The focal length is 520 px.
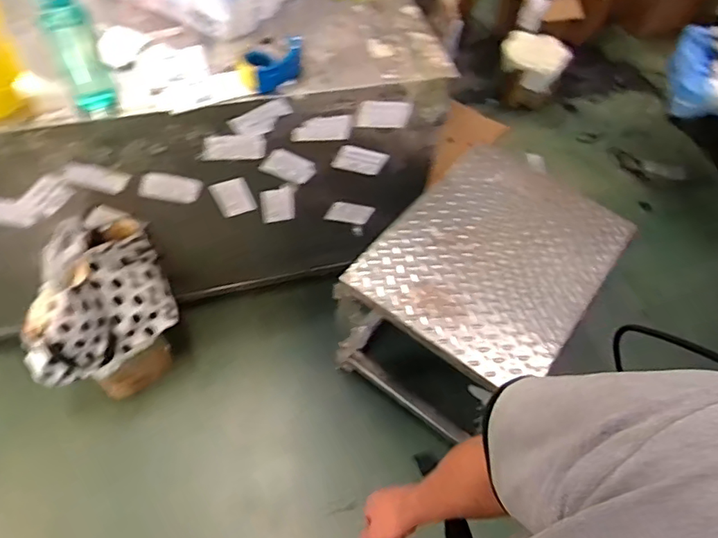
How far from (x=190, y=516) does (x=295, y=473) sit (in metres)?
0.33

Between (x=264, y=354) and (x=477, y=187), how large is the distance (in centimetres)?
88.6

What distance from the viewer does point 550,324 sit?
126.0 centimetres

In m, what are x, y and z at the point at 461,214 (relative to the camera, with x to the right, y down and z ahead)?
(0.282, -0.150, 1.427)

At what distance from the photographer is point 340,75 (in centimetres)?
120.6

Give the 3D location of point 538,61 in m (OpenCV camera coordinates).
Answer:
(0.840, -0.971, 2.440)

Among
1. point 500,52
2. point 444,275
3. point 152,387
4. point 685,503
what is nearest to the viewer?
point 685,503

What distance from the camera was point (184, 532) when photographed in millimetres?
1516

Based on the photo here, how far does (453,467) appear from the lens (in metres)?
0.52

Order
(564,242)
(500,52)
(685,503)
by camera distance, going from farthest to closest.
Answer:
(500,52) → (564,242) → (685,503)

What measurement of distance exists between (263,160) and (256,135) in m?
0.09

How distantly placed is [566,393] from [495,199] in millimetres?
1201

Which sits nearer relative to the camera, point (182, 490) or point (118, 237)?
point (118, 237)

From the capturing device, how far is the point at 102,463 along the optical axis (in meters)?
1.52

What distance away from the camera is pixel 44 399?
1.50 meters

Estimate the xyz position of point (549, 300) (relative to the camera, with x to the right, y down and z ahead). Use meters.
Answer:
(0.481, 0.081, 1.299)

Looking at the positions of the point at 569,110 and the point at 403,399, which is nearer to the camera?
the point at 403,399

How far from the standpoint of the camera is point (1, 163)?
1.12 metres

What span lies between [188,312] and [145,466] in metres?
0.49

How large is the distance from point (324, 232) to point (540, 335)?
88.9 cm

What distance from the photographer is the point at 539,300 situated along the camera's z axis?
4.245ft

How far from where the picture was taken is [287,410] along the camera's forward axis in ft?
5.60

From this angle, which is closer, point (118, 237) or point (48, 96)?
point (48, 96)
